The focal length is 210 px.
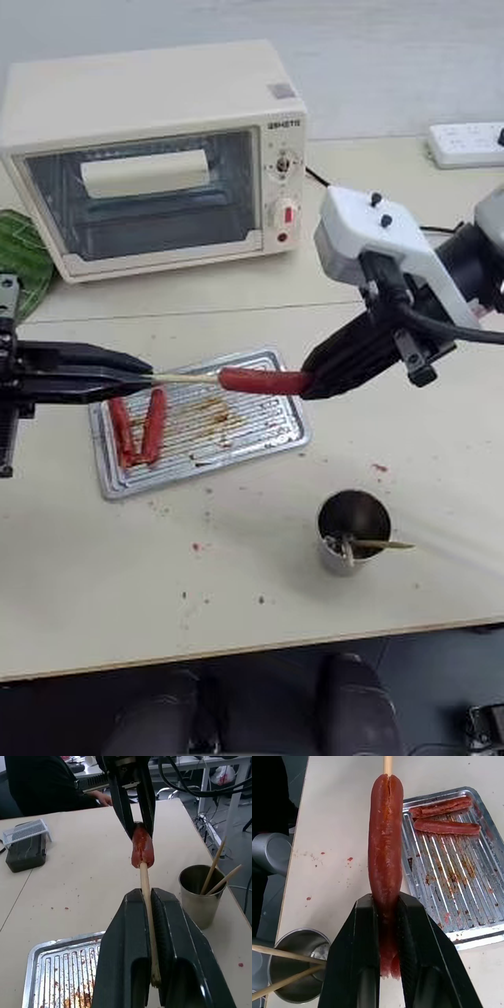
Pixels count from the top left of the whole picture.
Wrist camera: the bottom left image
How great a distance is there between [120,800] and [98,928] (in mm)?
210

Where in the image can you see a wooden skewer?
(146,894)

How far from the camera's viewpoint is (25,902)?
0.42 metres

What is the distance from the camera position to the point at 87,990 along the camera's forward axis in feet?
0.85

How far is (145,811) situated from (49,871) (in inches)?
14.06

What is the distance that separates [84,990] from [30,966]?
9.3 centimetres

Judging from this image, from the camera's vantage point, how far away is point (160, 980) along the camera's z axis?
6.7 centimetres

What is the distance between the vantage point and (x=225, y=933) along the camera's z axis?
29.8 centimetres

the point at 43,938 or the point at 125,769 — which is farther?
the point at 43,938

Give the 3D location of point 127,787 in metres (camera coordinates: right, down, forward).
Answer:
(0.002, -0.094, 0.205)

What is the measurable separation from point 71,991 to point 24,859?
1.129 ft

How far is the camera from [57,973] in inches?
11.09

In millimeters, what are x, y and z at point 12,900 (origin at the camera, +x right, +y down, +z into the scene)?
(-232, 37, 428)

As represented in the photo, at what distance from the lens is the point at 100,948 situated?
0.07 metres

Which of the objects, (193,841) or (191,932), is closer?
(191,932)

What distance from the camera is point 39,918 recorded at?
375 mm

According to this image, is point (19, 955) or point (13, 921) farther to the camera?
point (13, 921)

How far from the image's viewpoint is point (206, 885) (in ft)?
0.96
